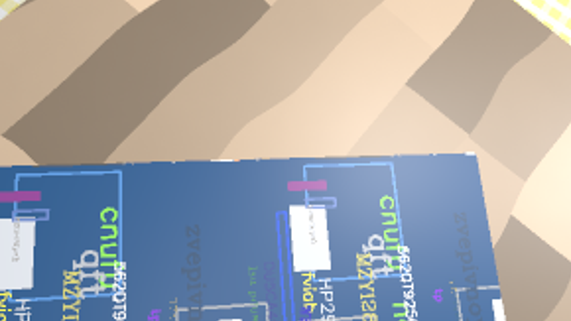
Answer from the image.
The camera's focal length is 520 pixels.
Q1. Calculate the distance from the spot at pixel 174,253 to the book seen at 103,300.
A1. 2.9 cm

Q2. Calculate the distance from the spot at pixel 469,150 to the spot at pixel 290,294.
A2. 11.1 cm

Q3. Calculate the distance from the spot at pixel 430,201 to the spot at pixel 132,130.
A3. 12.7 cm

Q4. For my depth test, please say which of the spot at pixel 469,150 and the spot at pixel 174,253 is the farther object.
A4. The spot at pixel 469,150

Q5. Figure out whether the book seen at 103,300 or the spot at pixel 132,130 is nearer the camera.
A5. The book seen at 103,300

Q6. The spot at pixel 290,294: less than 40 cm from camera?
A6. Yes

